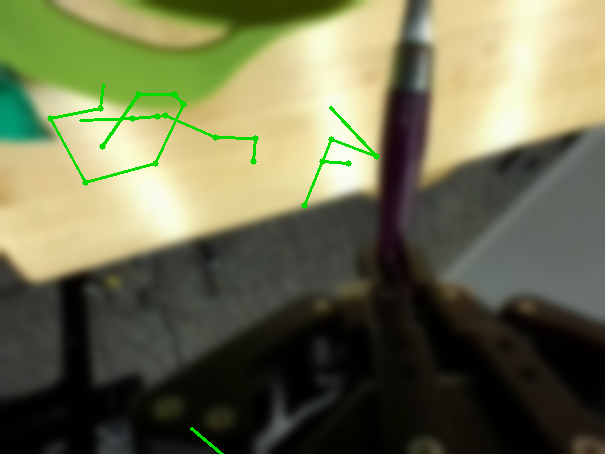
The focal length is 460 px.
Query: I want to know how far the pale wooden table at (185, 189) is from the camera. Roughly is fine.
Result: 32 centimetres
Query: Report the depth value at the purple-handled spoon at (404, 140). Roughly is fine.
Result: 15 centimetres
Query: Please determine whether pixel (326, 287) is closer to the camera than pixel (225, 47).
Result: no
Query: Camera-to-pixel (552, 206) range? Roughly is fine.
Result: 186 centimetres
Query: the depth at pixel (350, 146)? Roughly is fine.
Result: 34 centimetres
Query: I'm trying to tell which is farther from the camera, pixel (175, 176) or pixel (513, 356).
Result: pixel (175, 176)
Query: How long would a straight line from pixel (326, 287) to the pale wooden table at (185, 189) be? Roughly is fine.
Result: 207 centimetres
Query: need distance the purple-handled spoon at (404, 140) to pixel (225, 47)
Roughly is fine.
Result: 7 centimetres
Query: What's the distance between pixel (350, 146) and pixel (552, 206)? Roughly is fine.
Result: 181 centimetres
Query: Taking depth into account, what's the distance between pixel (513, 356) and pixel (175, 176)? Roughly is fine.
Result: 26 centimetres
